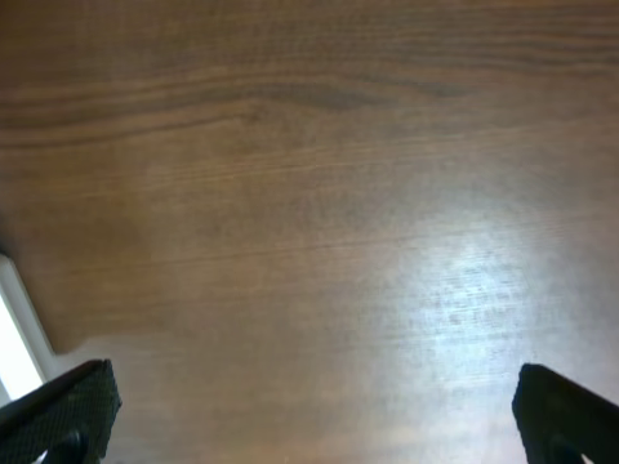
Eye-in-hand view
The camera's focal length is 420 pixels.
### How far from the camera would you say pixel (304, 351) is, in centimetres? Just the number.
26.2

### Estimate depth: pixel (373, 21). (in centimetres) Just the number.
19.1

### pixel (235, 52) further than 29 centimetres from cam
no

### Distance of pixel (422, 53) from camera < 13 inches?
yes

